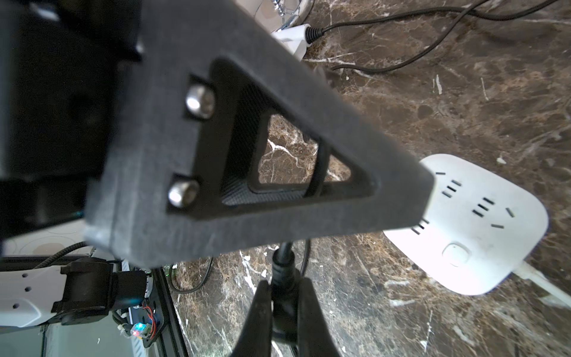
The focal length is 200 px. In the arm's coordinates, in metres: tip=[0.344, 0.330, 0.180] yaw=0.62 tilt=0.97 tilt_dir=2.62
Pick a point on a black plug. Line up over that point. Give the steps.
Black plug: pixel (282, 267)
Where the gripper would land: (359, 277)
Gap right in the picture ≈ 0.007 m, ignoring height (the point only appears left of the landing spot because of the viewpoint)
Gap up in the picture ≈ 0.010 m
Picture right, in the arm's axes = (cos(yaw), sin(yaw)) = (cos(0.62), sin(0.62)) = (0.814, 0.581)
Picture up, in the arm's axes = (-sin(yaw), cos(yaw)) = (-0.581, 0.814)
Move = gap right × picture right + gap up × picture up = 0.007 × (0.814, 0.581) + 0.010 × (-0.581, 0.814) = (0.000, 0.012) m
Goal = tip + move = (0.344, 0.330) + (0.000, 0.012) = (0.344, 0.342) m
Distance to move = √(0.000² + 0.012²) = 0.012 m
Lined up to begin with (within 0.02 m)? 0.012 < 0.02, so yes
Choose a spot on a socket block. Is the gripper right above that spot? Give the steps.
Socket block: pixel (482, 216)
Where the gripper would land: (359, 277)
Gap right in the picture ≈ 0.112 m
Gap up in the picture ≈ 0.048 m
Picture right, in the arm's axes = (cos(yaw), sin(yaw)) = (cos(0.62), sin(0.62)) = (0.814, 0.581)
Picture up, in the arm's axes = (-sin(yaw), cos(yaw)) = (-0.581, 0.814)
Move = gap right × picture right + gap up × picture up = 0.112 × (0.814, 0.581) + 0.048 × (-0.581, 0.814) = (0.063, 0.104) m
Goal = tip + move = (0.344, 0.330) + (0.063, 0.104) = (0.407, 0.434) m
Distance to move = √(0.063² + 0.104²) = 0.122 m
Lined up (within 0.02 m)? 0.122 ≥ 0.02, so no
